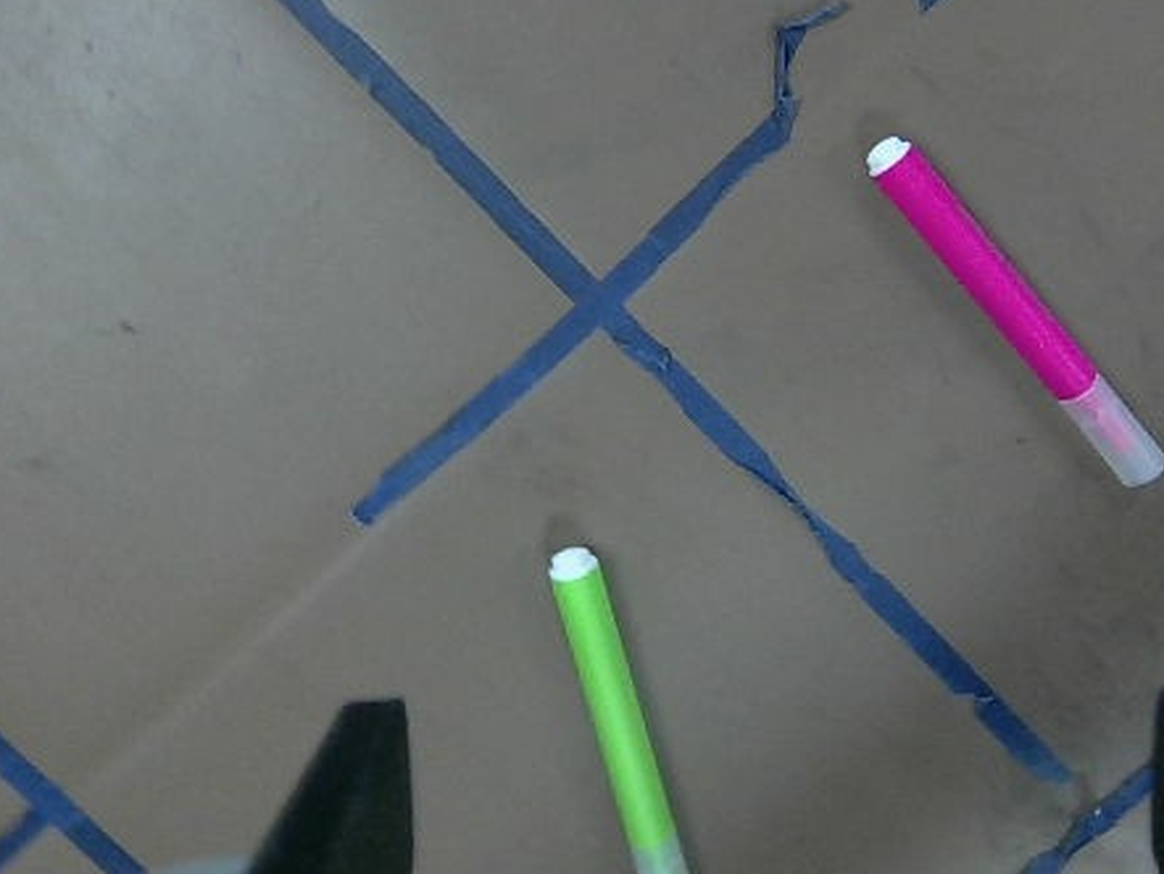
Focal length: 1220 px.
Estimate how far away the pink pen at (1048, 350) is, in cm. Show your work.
Physical span ≈ 13.4 cm
Endpoints: (880, 145), (1152, 477)
Span in the image = √((1152 - 880)² + (477 - 145)²) = 429 px
Depth = focal length × physical span / span in the image = 1220 × 13.4 / 429 = 38.1 cm
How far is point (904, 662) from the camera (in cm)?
39.2
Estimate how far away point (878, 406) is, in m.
0.383
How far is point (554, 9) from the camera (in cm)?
36.7
